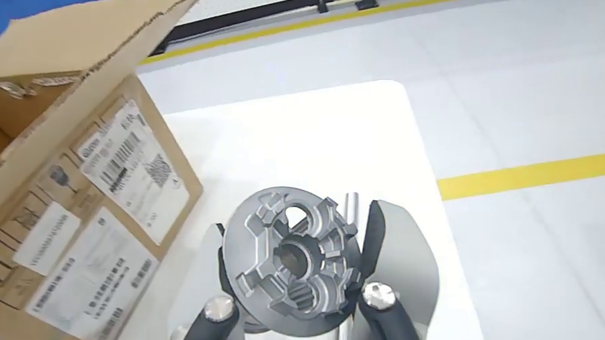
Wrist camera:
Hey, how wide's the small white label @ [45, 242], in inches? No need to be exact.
Best guess: 1 in.
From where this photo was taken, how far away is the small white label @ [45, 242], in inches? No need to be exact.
It's 9 in away.
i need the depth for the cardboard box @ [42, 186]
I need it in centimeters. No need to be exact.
About 23 cm.
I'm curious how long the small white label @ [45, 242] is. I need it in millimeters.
That's around 48 mm.
